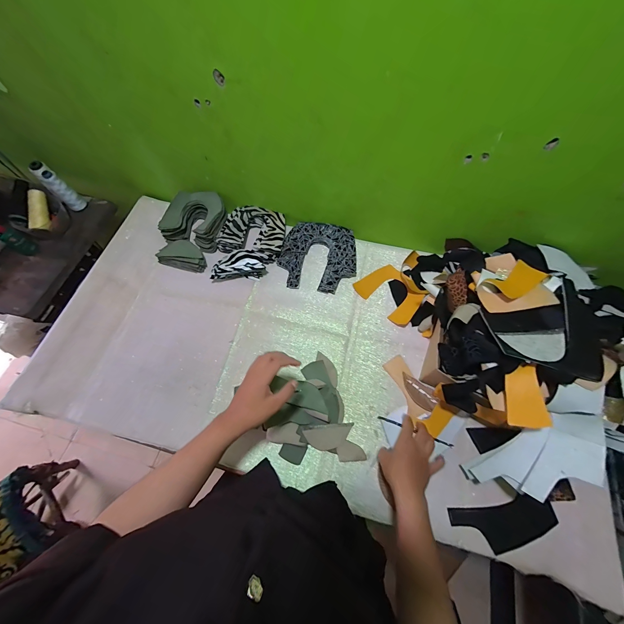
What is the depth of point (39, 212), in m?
0.709
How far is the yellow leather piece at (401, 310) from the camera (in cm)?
66.3
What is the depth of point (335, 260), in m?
0.679
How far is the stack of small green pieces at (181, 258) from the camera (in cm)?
69.5
